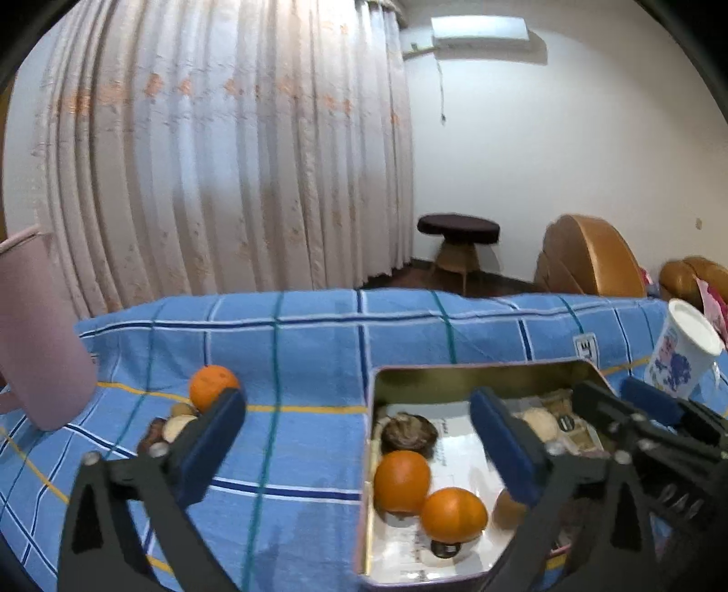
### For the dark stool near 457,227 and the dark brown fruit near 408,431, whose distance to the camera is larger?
The dark stool

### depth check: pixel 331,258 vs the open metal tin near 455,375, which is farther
Pixel 331,258

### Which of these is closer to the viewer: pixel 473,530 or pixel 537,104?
Pixel 473,530

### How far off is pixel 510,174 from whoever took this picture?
1.81 metres

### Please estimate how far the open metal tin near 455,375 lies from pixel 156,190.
0.98 metres

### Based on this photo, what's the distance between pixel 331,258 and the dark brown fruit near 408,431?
1.46 metres

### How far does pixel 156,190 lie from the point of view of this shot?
0.68 metres

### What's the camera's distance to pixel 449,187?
2.12 metres

